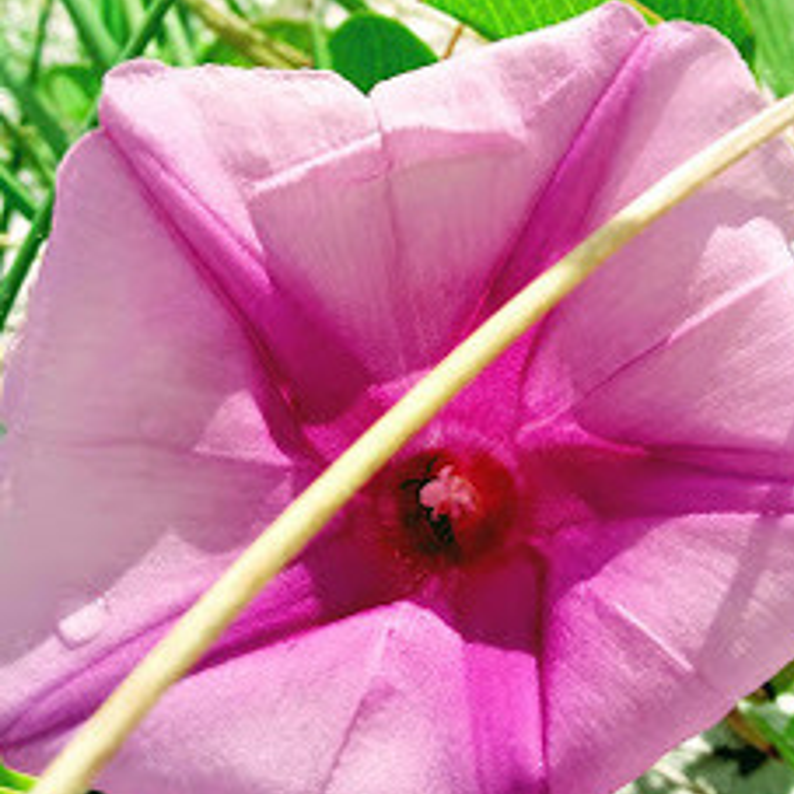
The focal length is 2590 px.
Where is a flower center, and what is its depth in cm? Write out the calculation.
Location: (445, 505)
Opposite edges: (379, 512), (515, 498)
Span in the image = sqrt((515 - 379)^2 + (512 - 498)^2) = 137 px
Physical span ≈ 1.2 cm
Depth = focal length * physical span / span in the image = 2590 * 1.2 / 137 = 22.7 cm
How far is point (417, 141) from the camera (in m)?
0.202
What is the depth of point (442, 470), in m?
0.221
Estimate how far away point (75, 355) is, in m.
0.198
